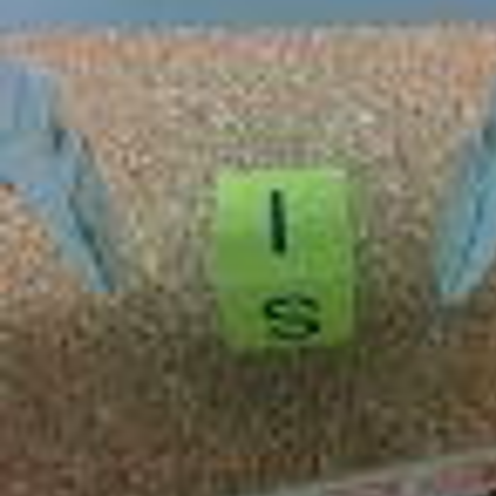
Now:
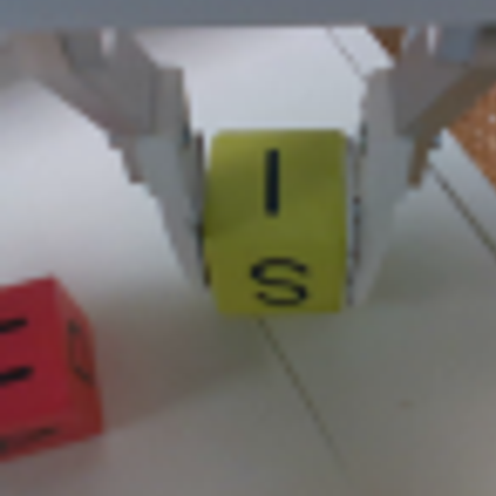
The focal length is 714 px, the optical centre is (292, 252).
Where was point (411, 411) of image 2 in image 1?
out of view
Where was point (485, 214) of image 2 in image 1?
out of view
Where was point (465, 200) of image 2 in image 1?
out of view
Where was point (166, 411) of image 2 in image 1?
out of view
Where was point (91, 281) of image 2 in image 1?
out of view
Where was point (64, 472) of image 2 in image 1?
out of view
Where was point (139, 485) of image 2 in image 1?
out of view
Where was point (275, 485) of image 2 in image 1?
out of view
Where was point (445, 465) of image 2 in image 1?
out of view
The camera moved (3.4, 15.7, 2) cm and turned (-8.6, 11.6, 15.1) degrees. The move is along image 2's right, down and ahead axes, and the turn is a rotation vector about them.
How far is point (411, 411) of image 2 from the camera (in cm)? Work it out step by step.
In image 1: out of view, so can't triangulate
Depth ~ 19.4 cm
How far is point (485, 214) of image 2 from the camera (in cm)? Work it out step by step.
In image 1: out of view, so can't triangulate
Depth ~ 22.3 cm
